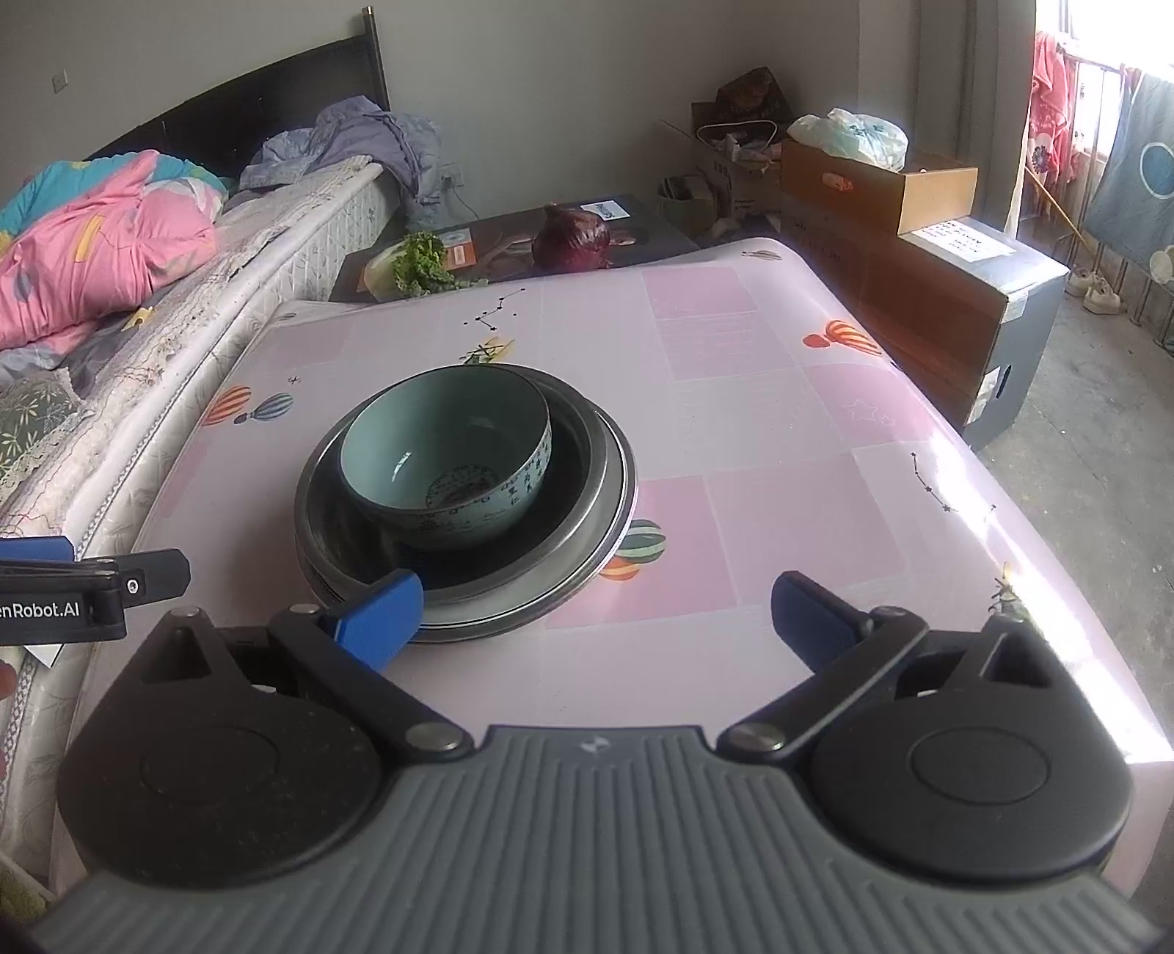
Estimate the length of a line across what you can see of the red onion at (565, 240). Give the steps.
Physical size ≈ 9.6 cm
Opposite edges: (533, 240), (610, 240)
Apparent size = 610 - 533 = 77 px
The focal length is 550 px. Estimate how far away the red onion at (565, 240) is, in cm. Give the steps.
Depth = focal length * physical size / apparent size = 550 * 9.6 / 77 = 68.6 cm
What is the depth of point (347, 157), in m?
1.208
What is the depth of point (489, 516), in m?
0.248
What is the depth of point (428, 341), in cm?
49.0
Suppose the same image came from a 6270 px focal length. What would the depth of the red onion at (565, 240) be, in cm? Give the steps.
Depth = focal length * physical size / apparent size = 6270 * 9.6 / 77 = 781.7 cm
